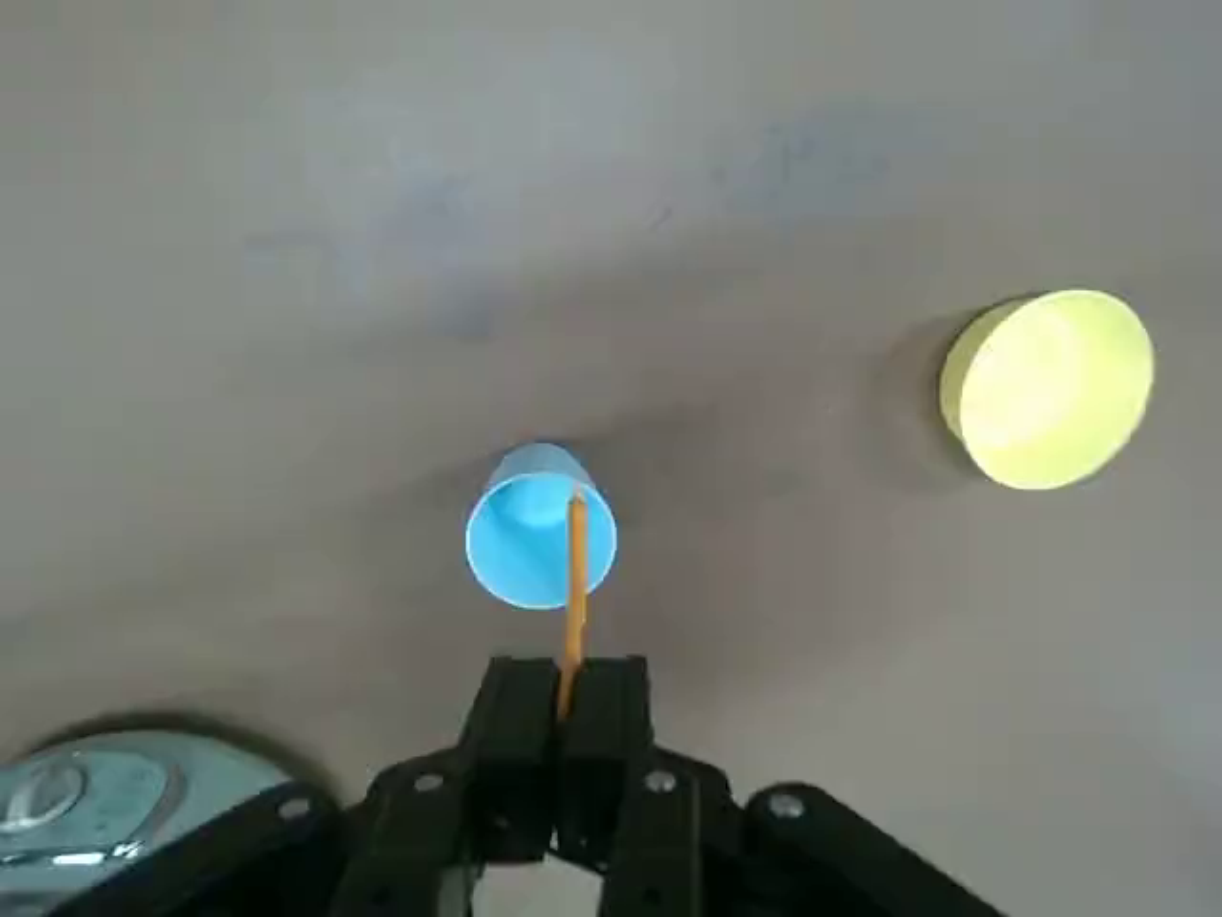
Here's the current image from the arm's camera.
> Does the yellow bowl at [1051, 373] lie within pixel columns 0 to width / 2?
no
> In a left-right mirrored copy of this photo, which side shows the yellow bowl at [1051, 373], right or left?
left
